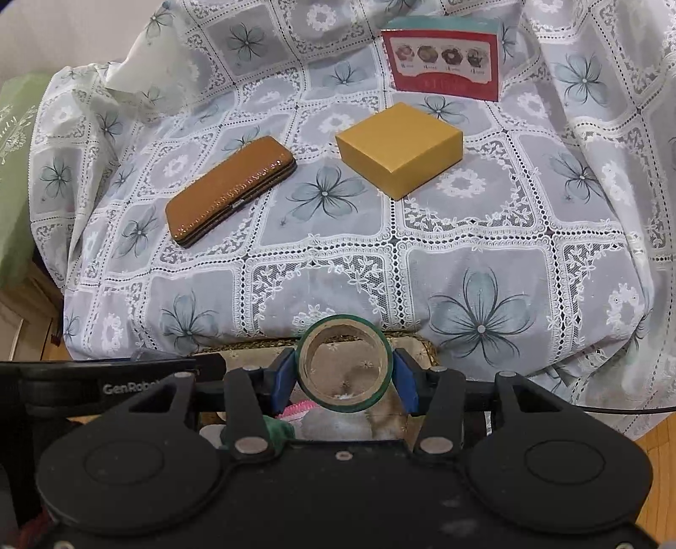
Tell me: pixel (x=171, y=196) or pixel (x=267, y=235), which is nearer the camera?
Pixel (x=267, y=235) is closest.

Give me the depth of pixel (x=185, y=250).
Maybe 29.7 cm.

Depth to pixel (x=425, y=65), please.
Its depth is about 31.3 cm.

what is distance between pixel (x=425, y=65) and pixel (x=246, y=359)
Estimated: 38.1 cm.

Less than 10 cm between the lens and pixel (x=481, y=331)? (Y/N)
N

